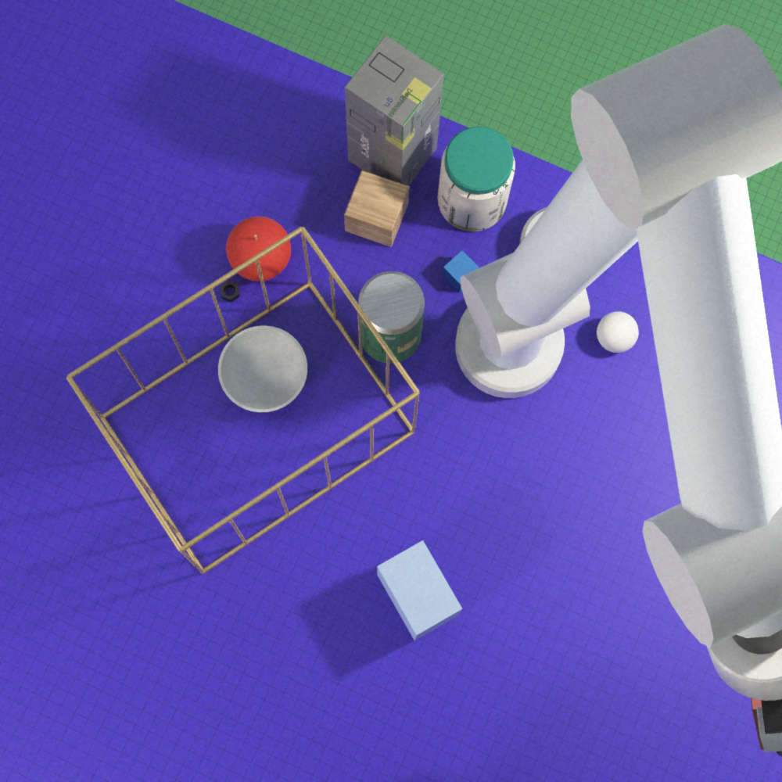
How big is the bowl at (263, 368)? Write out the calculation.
Actual size ≈ 9.3 cm
Endpoints: (218, 368), (306, 368)
Size in the image = 306 - 218 = 88 px
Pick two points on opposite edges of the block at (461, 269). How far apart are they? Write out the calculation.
Actual size ≈ 3.2 cm
Endpoints: (450, 281), (471, 260)
Size in the image = √((471 - 450)² + (281 - 260)²) = 30 px
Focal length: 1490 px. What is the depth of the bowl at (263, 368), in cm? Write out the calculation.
Depth = focal length × actual size / size in the image = 1490 × 9.3 / 88 = 157.5 cm
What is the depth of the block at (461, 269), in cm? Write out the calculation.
Depth = focal length × actual size / size in the image = 1490 × 3.2 / 30 = 158.9 cm
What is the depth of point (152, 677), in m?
1.518
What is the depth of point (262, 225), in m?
1.567
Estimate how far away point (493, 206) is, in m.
1.564
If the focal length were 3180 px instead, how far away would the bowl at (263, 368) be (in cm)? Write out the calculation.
Depth = focal length × actual size / size in the image = 3180 × 9.3 / 88 = 336.1 cm
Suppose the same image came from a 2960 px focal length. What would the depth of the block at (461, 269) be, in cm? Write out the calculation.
Depth = focal length × actual size / size in the image = 2960 × 3.2 / 30 = 315.7 cm
